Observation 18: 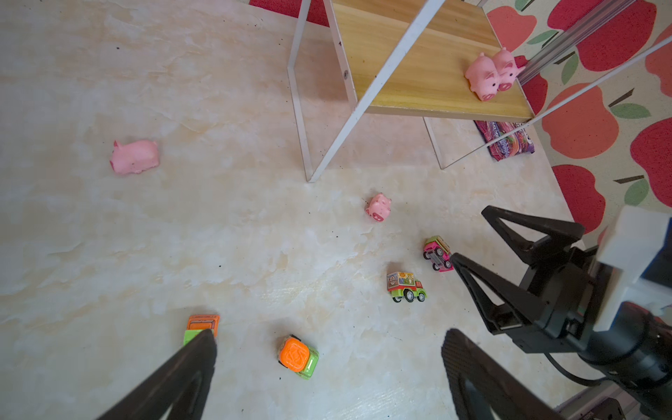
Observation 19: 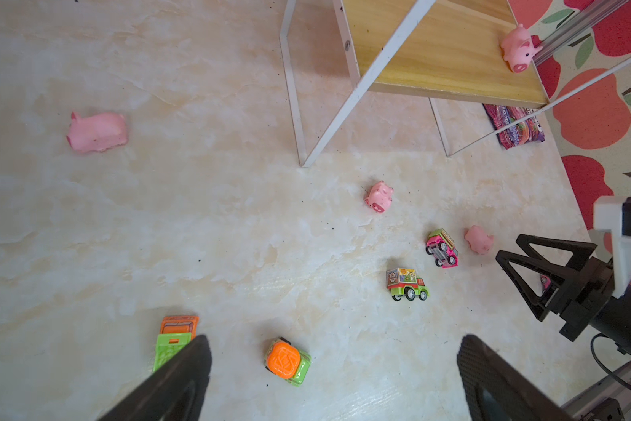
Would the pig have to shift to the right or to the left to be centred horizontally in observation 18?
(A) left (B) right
B

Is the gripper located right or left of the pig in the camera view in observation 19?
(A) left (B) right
A

